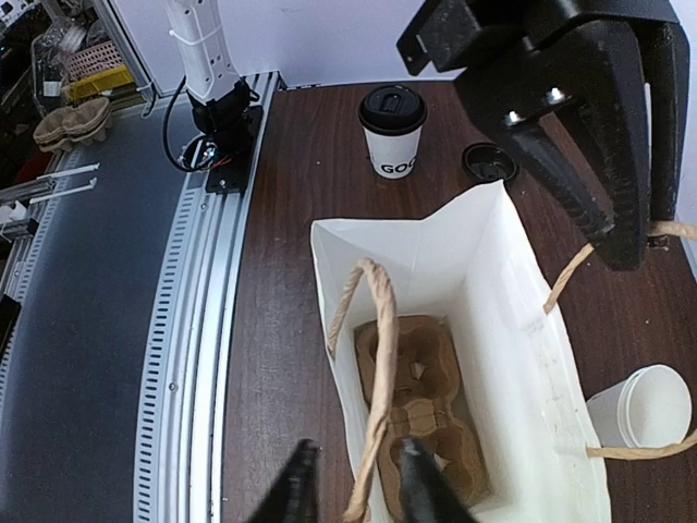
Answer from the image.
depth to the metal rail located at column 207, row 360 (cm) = 43.2
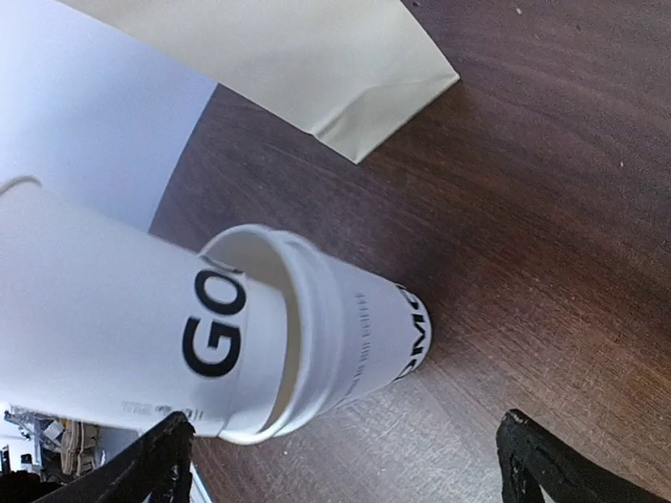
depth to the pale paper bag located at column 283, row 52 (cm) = 19.1
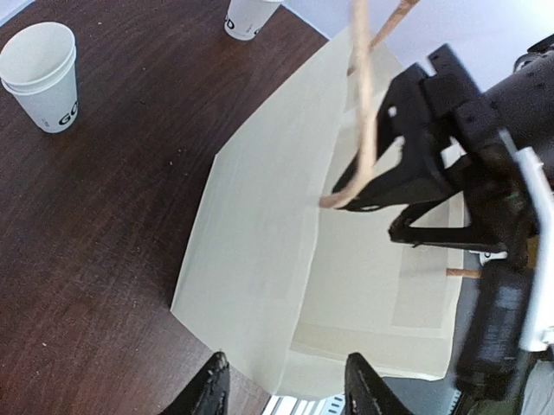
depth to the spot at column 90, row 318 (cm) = 27.2
